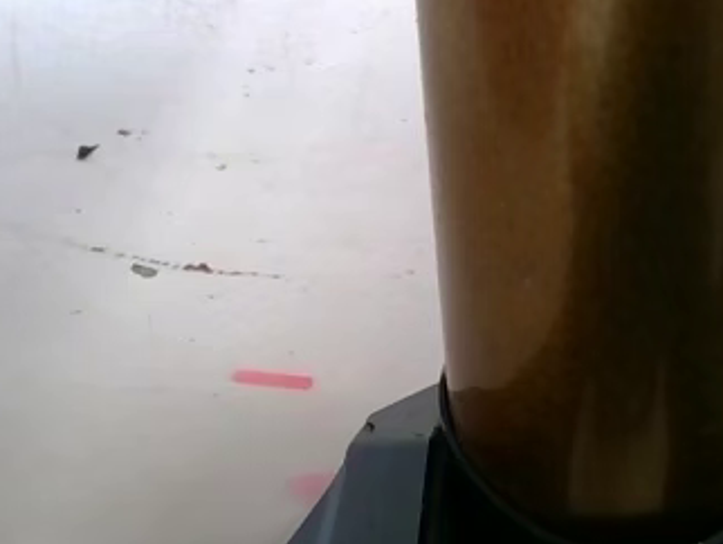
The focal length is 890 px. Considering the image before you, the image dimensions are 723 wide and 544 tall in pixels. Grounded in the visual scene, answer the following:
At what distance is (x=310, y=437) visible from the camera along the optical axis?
11.9cm

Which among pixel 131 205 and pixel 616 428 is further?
pixel 131 205

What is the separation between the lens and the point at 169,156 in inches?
6.38

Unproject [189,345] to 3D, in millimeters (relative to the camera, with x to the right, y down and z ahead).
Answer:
(-24, 10, 131)

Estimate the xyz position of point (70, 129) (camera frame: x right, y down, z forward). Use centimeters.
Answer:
(-5.0, -2.5, 16.7)

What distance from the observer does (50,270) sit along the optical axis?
0.464 feet

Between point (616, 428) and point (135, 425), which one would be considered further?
point (135, 425)

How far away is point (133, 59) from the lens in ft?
0.602

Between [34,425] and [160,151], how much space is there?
0.059 metres

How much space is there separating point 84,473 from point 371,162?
7.3 cm

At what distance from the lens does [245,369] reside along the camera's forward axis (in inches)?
5.02

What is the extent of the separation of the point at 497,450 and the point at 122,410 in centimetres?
6.9

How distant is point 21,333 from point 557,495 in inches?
3.59

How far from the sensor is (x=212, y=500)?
111 millimetres

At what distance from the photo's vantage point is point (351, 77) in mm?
181

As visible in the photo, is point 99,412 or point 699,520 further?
point 99,412

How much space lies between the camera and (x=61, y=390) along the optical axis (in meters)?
0.125

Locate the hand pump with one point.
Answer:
(647, 113)
